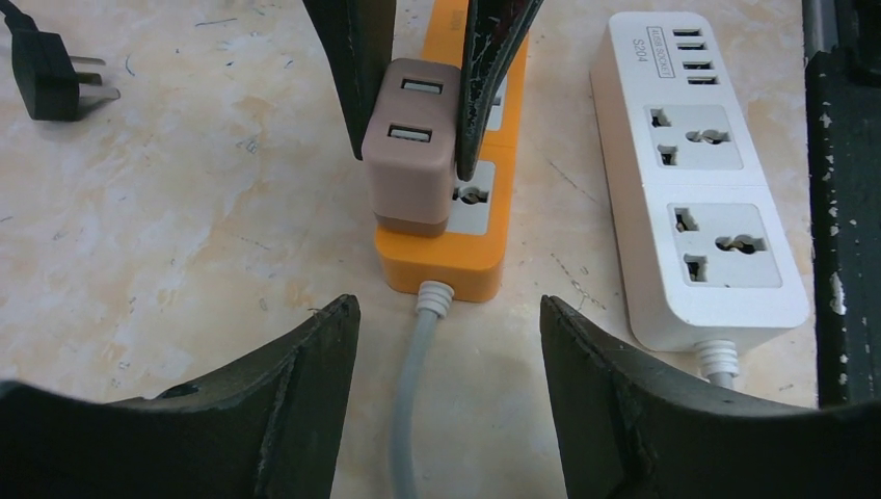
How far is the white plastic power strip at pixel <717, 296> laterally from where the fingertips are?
9.1 cm right
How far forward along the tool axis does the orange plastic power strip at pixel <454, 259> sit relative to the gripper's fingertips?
approx. 2.0 cm
